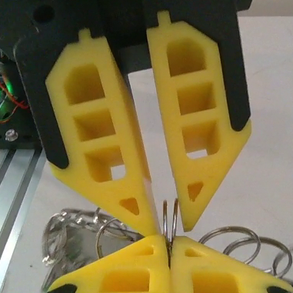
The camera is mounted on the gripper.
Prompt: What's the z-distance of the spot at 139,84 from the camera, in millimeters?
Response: About 423 mm.

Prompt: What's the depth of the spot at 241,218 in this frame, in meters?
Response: It's 0.27 m away.

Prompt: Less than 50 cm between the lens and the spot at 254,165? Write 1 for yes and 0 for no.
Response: 1

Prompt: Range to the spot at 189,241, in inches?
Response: Close to 3 in.

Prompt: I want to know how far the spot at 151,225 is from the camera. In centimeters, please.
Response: Roughly 9 cm.

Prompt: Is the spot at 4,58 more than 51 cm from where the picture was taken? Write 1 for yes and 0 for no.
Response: 0

